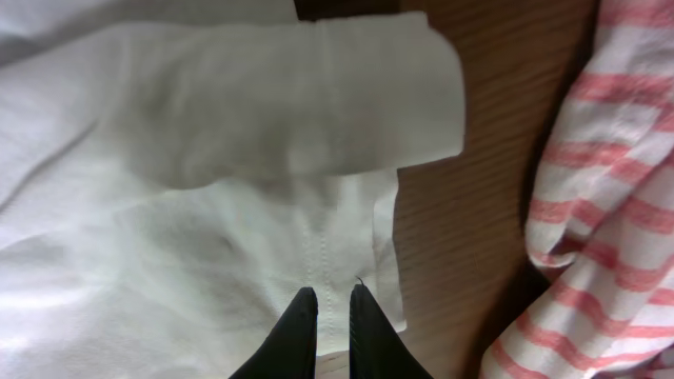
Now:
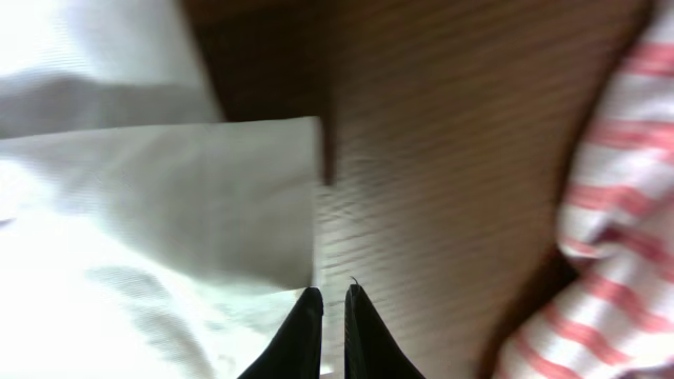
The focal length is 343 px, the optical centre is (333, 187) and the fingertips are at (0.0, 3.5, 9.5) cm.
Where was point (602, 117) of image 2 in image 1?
[556, 138]
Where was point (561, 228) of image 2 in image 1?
[529, 241]
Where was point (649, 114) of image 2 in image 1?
[594, 135]
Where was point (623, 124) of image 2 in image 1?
[573, 145]
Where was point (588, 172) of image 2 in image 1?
[548, 189]
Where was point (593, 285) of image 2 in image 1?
[560, 293]
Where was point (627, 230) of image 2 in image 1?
[585, 240]
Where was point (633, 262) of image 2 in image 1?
[593, 270]
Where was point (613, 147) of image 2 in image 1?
[566, 166]
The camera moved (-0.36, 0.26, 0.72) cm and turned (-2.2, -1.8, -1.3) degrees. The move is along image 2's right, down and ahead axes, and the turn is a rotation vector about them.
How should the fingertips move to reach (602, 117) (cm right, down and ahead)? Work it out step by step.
In image 1: (556, 138)
Lens distortion: small
With the camera's turn undone = (556, 138) rotated by (2.2, 1.8, 1.3) degrees = (574, 129)
Shift in x = 574 - 602 = -28 px
Pixels from centre = 574 - 333 = 241 px
Depth = (focal length * move right - pixels from centre * move ahead) / shift = (343 * (-0.36) - 241 * 0.72) / (-28) = (-123.48 - 173.52) / (-28) = -297 / (-28) = 10.6 cm
Right of the camera = (x - centre x) * depth / focal length = (602 - 333) * 10.6 / 343 = 8.3 cm
Down from the camera = (y - centre y) * depth / focal length = (117 - 187) * 10.6 / 343 = -2.2 cm
From the fingertips = (right, down, depth) - fingertips = (8.3, -2.2, 10.6) - (0.0, 3.5, 9.5) = (8.3, -5.7, 1.1) cm
Would the fingertips close on that exact spot? no
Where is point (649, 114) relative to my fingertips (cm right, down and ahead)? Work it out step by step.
In image 1: (594, 135)
Lens distortion: small
With the camera's turn undone = (594, 135) rotated by (2.2, 1.8, 1.3) degrees = (615, 126)
Shift in x = 615 - 649 = -34 px
Pixels from centre = 615 - 333 = 282 px
Depth = (focal length * move right - pixels from centre * move ahead) / shift = (343 * (-0.36) - 282 * 0.72) / (-34) = (-123.48 - 203.04) / (-34) = -326.52 / (-34) = 9.6 cm
Right of the camera = (x - centre x) * depth / focal length = (649 - 333) * 9.6 / 343 = 8.8 cm
Down from the camera = (y - centre y) * depth / focal length = (114 - 187) * 9.6 / 343 = -2.0 cm
From the fingertips = (right, down, depth) - fingertips = (8.8, -2.0, 9.6) - (0.0, 3.5, 9.5) = (8.8, -5.5, 0.1) cm
Would the fingertips close on that exact spot? no
